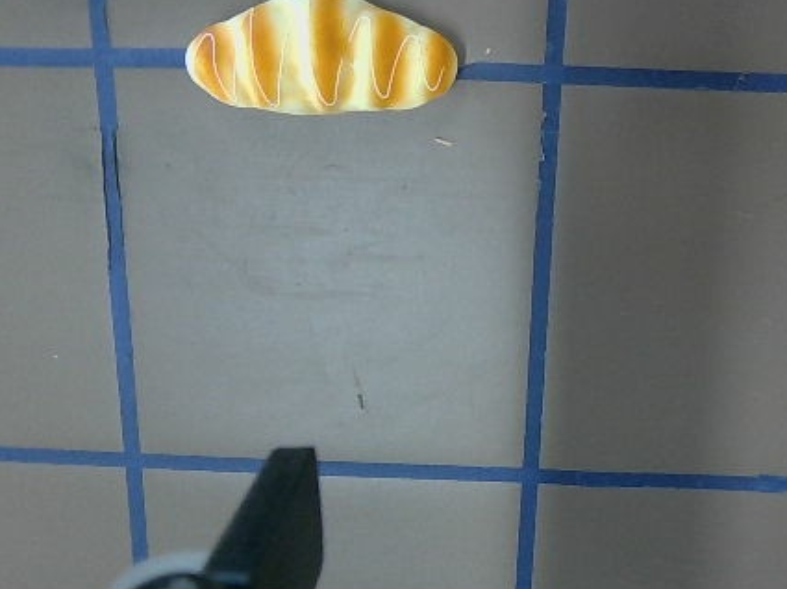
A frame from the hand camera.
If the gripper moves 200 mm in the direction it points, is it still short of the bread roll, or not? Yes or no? yes
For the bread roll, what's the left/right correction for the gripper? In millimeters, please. 112 mm to the left
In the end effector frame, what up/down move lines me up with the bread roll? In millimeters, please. 79 mm up
